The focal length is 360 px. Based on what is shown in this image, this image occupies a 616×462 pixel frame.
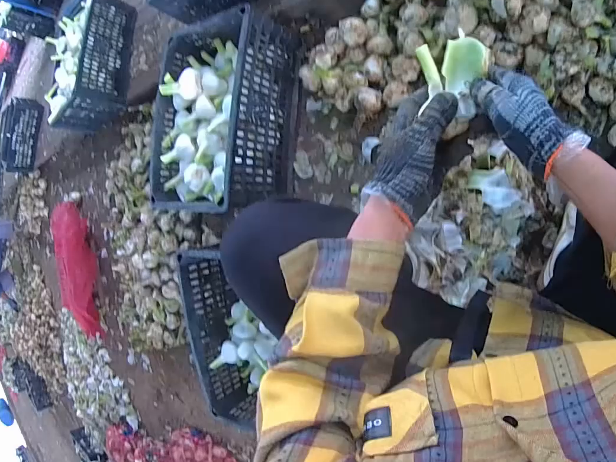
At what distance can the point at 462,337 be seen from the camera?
1.207 ft

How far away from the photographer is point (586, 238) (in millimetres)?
311

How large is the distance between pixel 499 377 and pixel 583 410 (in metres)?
0.083

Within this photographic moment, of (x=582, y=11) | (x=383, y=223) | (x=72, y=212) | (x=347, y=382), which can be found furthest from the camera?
(x=72, y=212)

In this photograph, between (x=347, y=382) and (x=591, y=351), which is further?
(x=347, y=382)

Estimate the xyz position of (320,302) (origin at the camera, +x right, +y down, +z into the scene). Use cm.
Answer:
(1.0, 6.3, 31.8)

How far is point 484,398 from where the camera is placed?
9.35 inches

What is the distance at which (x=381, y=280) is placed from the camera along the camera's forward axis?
1.088 ft

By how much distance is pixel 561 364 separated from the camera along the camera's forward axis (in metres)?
0.223

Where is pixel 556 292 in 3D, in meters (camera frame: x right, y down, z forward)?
(0.284, 0.079, 0.347)

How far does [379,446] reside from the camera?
23.2cm

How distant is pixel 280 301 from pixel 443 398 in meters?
0.183

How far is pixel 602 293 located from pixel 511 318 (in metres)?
0.111

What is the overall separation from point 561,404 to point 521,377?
49 millimetres

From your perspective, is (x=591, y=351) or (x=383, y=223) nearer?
(x=591, y=351)

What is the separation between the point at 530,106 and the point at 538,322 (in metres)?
0.232

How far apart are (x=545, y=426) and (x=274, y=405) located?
0.217 meters

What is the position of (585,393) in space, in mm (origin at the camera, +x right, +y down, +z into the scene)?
(190, 127, 187)

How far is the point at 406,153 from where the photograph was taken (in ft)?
1.041

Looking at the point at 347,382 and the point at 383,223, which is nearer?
the point at 347,382

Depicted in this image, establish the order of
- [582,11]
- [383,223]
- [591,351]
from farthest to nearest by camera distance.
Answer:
[582,11]
[383,223]
[591,351]

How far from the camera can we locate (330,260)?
34.0cm

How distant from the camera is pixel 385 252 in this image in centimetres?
33.1
